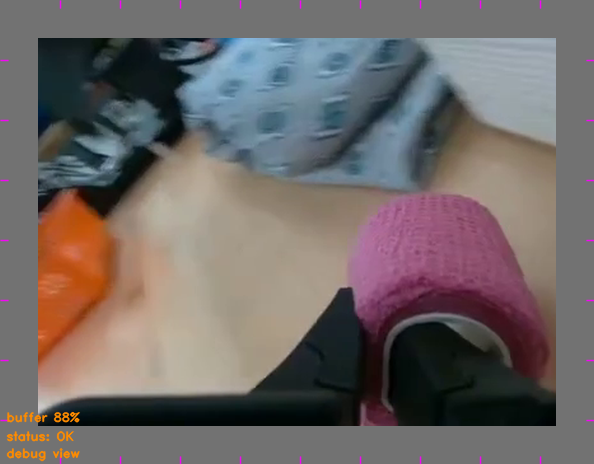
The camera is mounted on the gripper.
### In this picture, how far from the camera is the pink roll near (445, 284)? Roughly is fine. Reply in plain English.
The depth of the pink roll near (445, 284) is 8 cm.

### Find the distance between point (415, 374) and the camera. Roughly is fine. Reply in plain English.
The scene depth at point (415, 374) is 7 cm.

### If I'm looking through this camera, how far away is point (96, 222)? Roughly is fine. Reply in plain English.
The camera's distance to point (96, 222) comes out to 42 cm.

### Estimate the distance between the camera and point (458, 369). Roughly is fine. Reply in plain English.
The camera sees point (458, 369) at a depth of 6 cm.

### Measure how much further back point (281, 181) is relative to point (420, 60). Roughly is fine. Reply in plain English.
The extra depth of point (281, 181) over point (420, 60) is 7 cm.

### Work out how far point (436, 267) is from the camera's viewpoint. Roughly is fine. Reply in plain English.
The z-distance from the camera to point (436, 267) is 8 cm.

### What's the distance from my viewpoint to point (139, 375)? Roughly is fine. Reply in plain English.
The photo places point (139, 375) at a depth of 26 cm.

